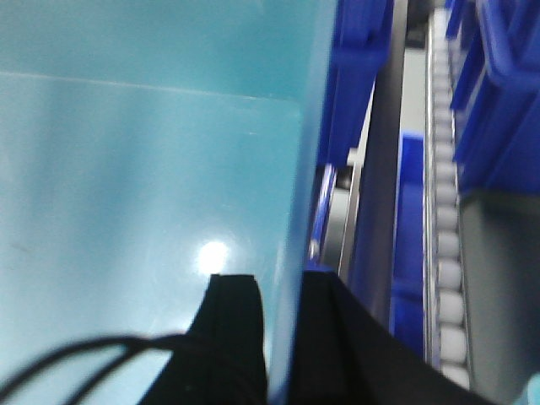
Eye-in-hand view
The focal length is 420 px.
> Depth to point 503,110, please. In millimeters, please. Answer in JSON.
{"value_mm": 378}
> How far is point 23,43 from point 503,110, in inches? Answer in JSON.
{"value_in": 14.9}
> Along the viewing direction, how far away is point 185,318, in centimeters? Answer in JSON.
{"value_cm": 22.5}
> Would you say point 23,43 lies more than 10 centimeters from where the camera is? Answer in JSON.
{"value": true}
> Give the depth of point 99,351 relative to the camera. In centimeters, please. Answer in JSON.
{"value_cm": 24.0}
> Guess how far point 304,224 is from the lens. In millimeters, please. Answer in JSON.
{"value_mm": 107}
